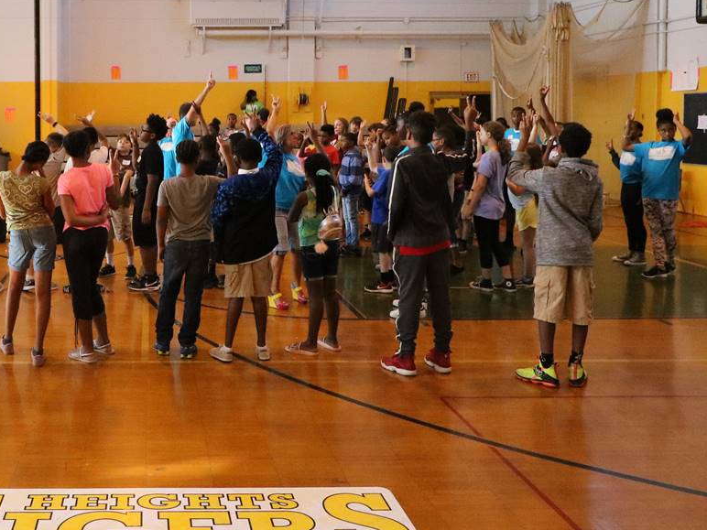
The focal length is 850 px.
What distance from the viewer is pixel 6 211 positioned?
534 cm

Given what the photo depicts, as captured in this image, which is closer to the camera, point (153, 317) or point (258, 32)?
point (153, 317)

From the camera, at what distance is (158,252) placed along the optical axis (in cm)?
794

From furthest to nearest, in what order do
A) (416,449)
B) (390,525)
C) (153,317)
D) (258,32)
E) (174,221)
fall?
1. (258,32)
2. (153,317)
3. (174,221)
4. (416,449)
5. (390,525)

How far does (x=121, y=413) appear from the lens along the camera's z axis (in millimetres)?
4789

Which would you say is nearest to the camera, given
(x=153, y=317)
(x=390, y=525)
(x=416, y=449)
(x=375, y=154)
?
(x=390, y=525)

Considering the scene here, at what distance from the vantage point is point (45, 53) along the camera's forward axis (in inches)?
557

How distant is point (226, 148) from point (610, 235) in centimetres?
810

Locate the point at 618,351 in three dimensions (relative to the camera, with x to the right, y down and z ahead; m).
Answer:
(1.80, 0.57, 6.82)

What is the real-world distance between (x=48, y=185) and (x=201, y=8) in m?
11.7

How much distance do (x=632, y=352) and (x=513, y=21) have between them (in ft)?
40.9

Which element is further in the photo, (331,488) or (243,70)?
(243,70)

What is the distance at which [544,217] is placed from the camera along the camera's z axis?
561 centimetres

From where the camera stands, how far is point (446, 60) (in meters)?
17.8

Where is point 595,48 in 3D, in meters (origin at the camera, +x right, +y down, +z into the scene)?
(4.14, -3.91, 16.13)

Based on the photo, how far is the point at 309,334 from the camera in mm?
6295

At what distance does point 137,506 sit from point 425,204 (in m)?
2.67

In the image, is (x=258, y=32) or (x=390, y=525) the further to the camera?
(x=258, y=32)

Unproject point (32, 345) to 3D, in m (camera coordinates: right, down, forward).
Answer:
(-2.33, 0.61, 5.97)

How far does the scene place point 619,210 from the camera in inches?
642

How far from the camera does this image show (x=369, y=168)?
931cm

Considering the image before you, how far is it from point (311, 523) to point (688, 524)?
5.11 ft

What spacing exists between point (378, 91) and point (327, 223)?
486 inches
